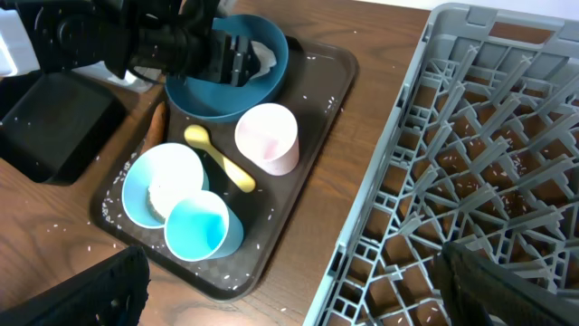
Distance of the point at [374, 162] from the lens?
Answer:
299 mm.
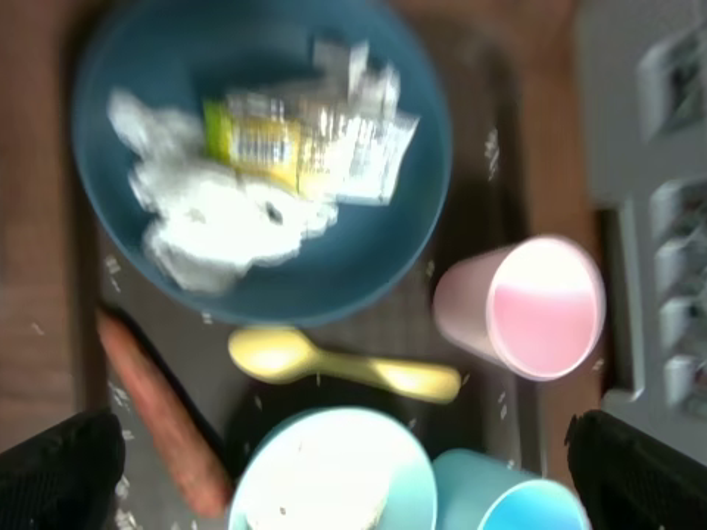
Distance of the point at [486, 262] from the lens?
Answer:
277 mm.
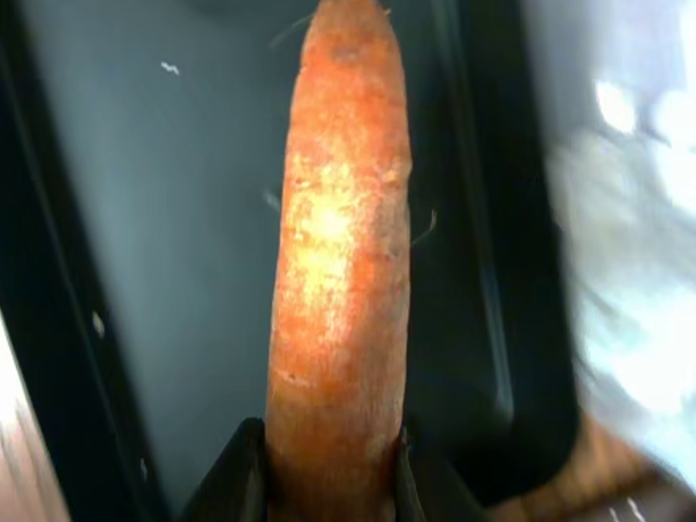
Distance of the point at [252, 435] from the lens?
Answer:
84 mm.
